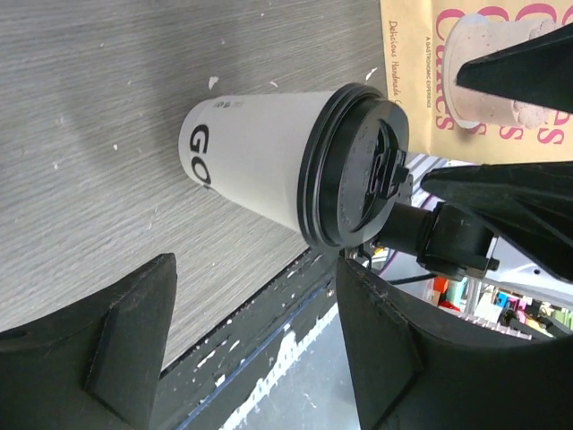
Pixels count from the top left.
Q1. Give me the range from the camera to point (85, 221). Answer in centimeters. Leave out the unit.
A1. 21.1

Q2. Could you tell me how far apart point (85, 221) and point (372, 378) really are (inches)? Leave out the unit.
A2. 7.0

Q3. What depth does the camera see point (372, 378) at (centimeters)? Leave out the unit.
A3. 10.3

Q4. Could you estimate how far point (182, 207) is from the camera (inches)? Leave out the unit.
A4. 10.4

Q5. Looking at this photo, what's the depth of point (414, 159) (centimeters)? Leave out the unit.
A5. 59.5

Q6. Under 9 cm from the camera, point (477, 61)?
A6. Nope

